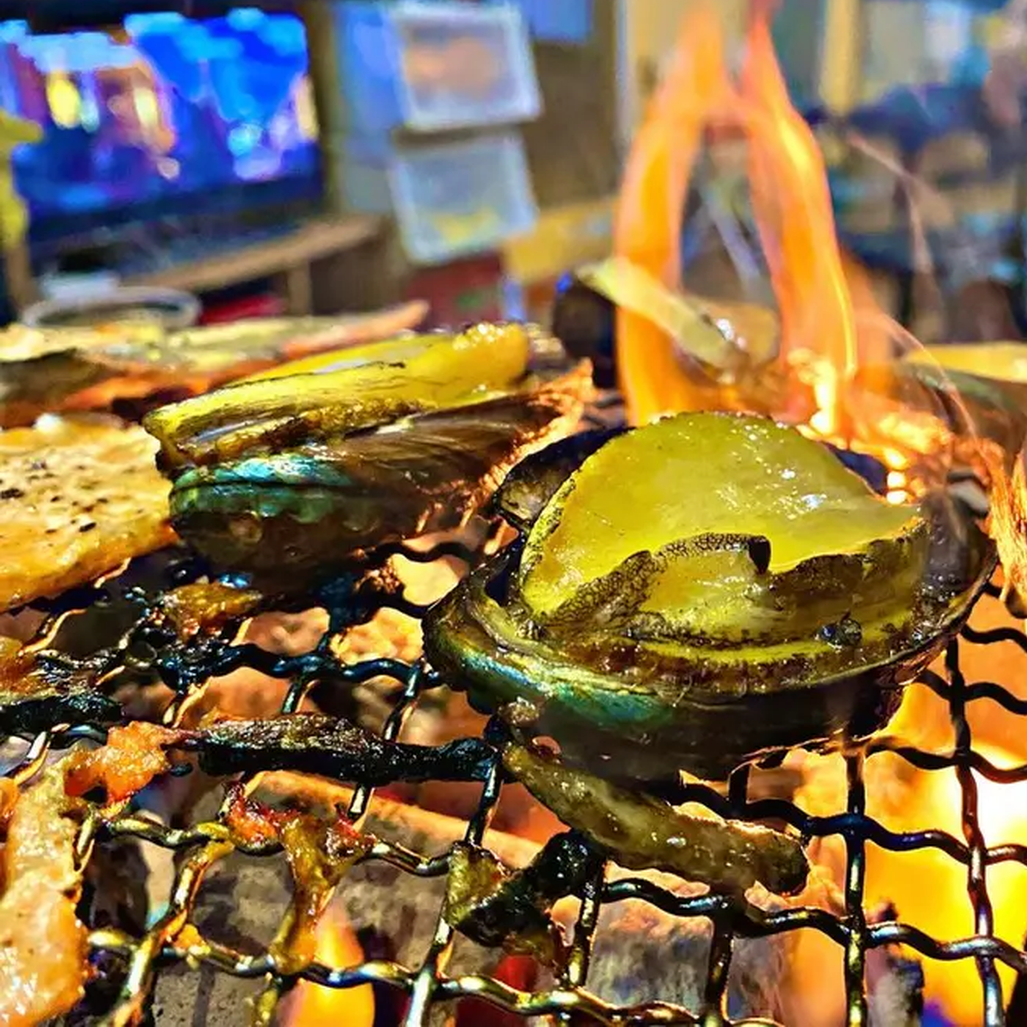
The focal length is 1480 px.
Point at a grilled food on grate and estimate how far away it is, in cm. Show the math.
Location: (704, 597)
Endpoints: (426, 630), (991, 564)
Size in pixels = sqrt((991 - 426)**2 + (630 - 564)**2) = 569 px
Real size ~ 8.5 cm
Distance from the camera = focal length * real size / size in pixels = 1480 * 8.5 / 569 = 22.1 cm
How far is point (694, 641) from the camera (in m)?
0.22
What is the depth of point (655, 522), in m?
0.24
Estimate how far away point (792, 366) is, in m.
0.33
